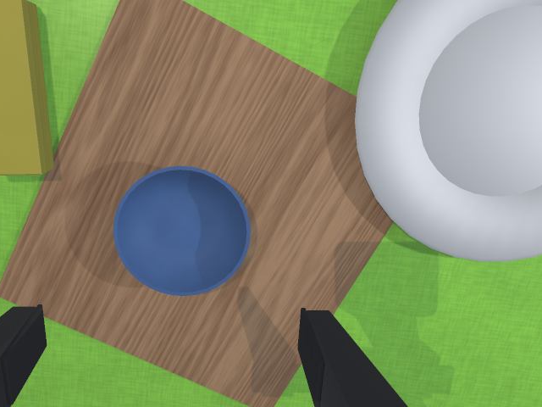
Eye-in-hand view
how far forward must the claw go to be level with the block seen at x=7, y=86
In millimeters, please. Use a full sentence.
In the pointing direction, the distance still to close between the jaws and the block seen at x=7, y=86 is 229 millimeters.
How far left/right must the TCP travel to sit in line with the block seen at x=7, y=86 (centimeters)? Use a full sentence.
The left/right gap between the gripper fingers and the block seen at x=7, y=86 measures 13.7 centimeters to the left.
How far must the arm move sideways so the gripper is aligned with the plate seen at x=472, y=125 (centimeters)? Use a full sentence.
I need to move sideways to line up with the plate seen at x=472, y=125, and the move is 21.8 centimeters to the right.
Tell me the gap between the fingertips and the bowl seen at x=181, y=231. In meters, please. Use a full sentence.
The Euclidean distance from the gripper fingertips to the bowl seen at x=181, y=231 is 0.261 meters.
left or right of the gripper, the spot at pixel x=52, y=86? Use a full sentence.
Horizontally, the spot at pixel x=52, y=86 is offset from the gripper to the left.
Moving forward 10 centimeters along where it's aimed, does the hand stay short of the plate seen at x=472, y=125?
Yes.
